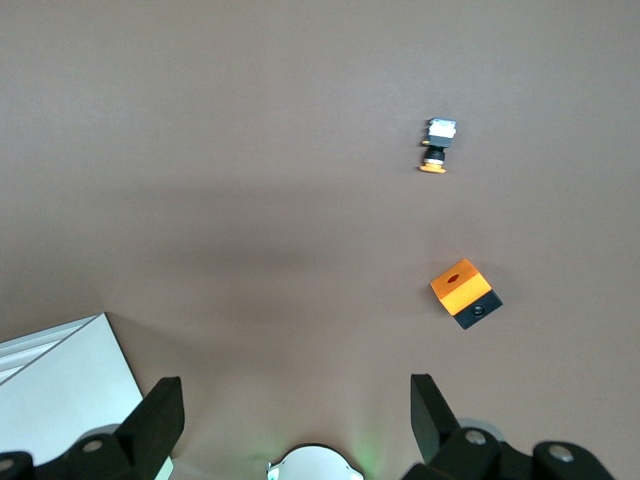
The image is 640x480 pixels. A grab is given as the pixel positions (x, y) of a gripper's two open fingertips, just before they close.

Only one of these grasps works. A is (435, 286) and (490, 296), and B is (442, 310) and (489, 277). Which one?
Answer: B

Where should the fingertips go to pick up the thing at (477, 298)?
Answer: [[442, 311], [490, 278]]

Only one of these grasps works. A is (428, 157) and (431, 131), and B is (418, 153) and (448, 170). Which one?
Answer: B

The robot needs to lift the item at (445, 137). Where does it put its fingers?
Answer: [[417, 142], [453, 148]]

